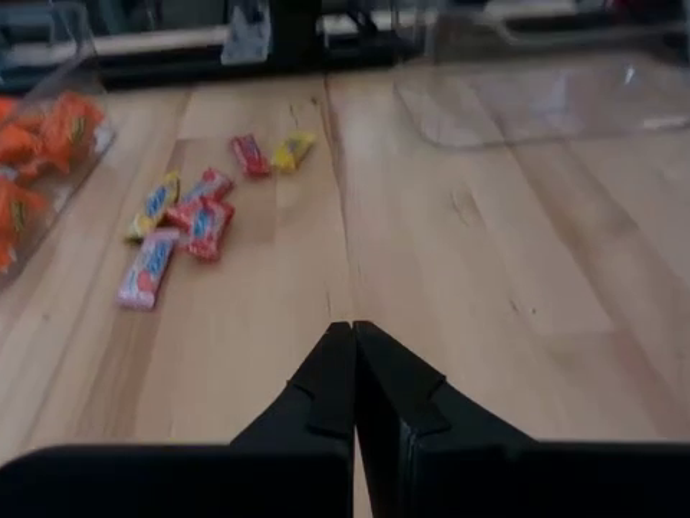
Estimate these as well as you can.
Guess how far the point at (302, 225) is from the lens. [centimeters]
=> 31.6 centimeters
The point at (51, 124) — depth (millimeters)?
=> 348 millimeters
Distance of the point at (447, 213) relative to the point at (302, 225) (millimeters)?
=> 98 millimeters
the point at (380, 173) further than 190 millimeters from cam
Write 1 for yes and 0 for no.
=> 1
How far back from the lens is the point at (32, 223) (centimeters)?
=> 30.1 centimeters
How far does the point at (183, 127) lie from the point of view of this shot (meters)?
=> 0.423 meters
